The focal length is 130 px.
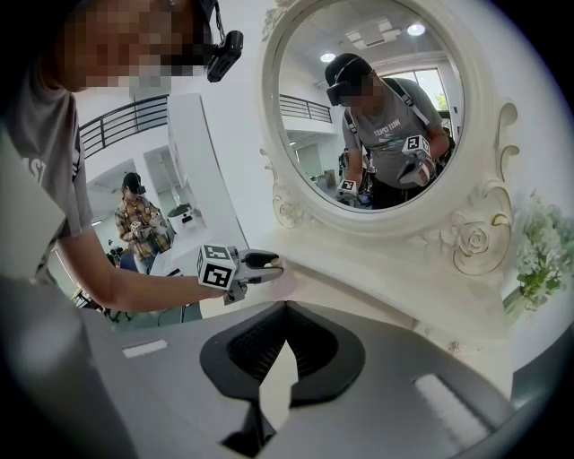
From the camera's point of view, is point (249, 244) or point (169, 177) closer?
point (249, 244)

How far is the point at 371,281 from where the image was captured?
0.249 m

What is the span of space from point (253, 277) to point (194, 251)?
2.932 ft

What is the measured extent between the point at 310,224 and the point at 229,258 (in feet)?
0.897

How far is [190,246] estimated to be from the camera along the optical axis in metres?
0.972

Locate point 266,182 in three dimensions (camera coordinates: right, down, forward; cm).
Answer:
(-8.5, -19.9, 53.2)

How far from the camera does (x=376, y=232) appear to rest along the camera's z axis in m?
0.274

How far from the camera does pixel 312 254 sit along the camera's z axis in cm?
38.7

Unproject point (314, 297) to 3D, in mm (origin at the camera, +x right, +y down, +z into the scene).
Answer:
(76, 188, 360)

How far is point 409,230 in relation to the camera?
218 millimetres

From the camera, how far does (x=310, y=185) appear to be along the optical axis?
39.7cm

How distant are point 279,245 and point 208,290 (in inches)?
10.79

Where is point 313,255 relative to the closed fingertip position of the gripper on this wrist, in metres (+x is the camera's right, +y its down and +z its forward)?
(0.081, 0.018, 0.271)

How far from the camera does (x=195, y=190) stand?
87.0cm

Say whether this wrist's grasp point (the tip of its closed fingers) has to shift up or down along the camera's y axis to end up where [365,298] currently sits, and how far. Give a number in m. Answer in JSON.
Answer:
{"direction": "down", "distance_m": 0.120}

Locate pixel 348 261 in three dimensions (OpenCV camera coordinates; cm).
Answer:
(15.3, 7.6, 32.0)

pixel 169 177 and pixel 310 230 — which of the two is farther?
pixel 169 177

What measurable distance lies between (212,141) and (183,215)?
5.221ft

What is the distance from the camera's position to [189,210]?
194.0 centimetres

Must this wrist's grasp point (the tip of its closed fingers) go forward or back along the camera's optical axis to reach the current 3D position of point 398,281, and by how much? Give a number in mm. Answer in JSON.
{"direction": "forward", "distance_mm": 117}

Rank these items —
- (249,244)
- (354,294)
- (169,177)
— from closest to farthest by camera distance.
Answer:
(354,294), (249,244), (169,177)

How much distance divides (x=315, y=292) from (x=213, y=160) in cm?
111.4

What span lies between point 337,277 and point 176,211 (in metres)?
2.558

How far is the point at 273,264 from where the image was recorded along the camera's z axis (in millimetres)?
342

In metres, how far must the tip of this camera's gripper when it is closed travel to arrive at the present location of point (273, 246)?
0.381

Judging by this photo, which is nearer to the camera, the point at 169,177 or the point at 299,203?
the point at 299,203

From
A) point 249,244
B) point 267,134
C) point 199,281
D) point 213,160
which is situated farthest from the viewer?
point 249,244
